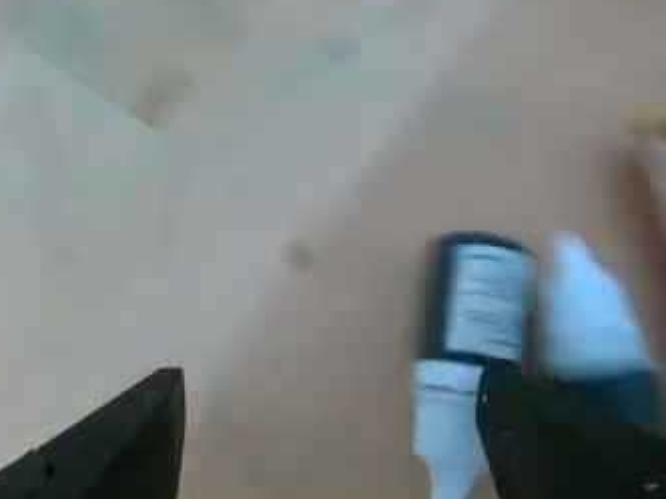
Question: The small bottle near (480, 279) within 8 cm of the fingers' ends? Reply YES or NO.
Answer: YES.

